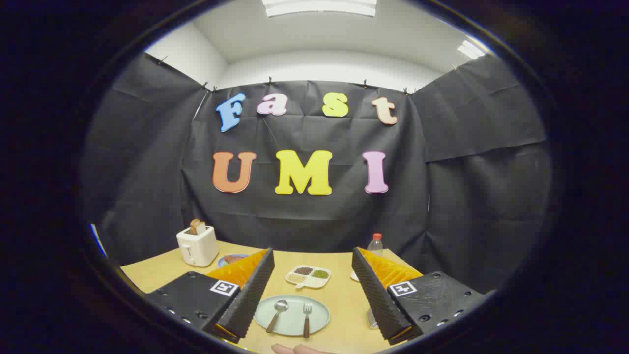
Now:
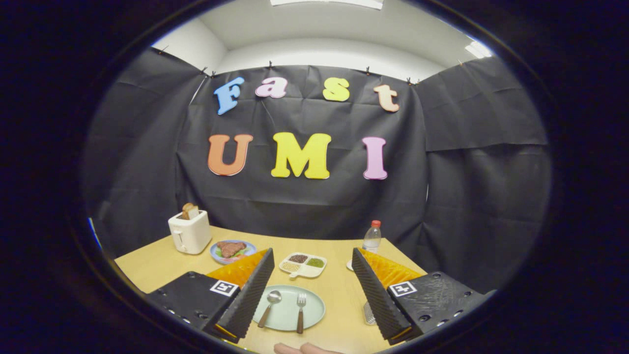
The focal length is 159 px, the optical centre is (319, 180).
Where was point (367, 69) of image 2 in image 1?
[365, 81]
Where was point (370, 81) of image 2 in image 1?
[368, 95]
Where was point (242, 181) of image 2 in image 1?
[247, 198]
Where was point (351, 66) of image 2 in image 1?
[349, 79]
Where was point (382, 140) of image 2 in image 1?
[382, 154]
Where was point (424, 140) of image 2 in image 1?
[423, 151]
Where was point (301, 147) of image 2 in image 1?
[304, 165]
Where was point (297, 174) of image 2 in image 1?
[300, 191]
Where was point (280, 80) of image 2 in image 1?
[281, 97]
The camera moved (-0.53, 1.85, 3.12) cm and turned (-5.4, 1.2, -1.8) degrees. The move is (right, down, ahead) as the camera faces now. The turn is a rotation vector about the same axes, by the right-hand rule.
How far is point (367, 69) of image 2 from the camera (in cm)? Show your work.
Match in image 1: (365, 81)
Lens distortion: too large to triangulate
Depth by eye ≈ 99.1 cm
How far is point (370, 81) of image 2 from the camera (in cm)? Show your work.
Match in image 1: (368, 95)
Lens distortion: too large to triangulate
Depth by eye ≈ 102.1 cm
